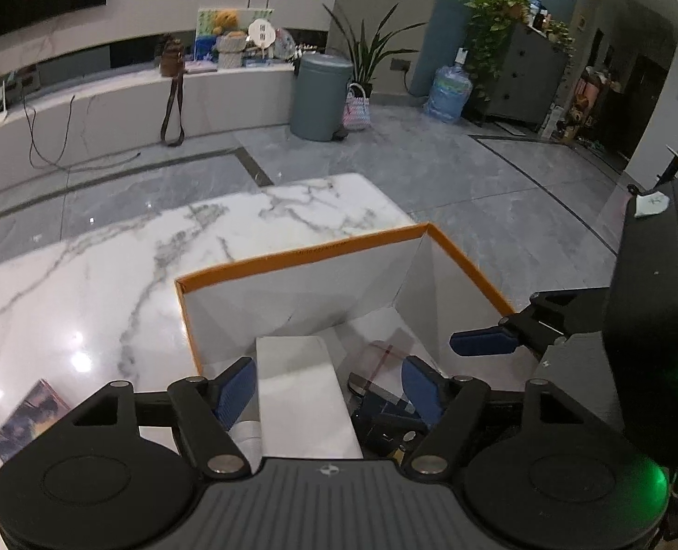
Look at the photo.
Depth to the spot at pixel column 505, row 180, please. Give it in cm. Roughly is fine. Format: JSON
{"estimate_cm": 174}

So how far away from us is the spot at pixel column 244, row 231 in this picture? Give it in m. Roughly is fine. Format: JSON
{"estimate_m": 0.42}

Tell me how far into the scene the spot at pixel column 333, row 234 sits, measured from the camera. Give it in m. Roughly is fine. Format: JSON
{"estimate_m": 0.44}

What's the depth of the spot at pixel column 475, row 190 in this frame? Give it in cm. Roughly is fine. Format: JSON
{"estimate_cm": 156}

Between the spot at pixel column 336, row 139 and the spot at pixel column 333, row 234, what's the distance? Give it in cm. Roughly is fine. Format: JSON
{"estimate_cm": 134}

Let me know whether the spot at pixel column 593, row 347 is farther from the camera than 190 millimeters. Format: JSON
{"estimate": false}

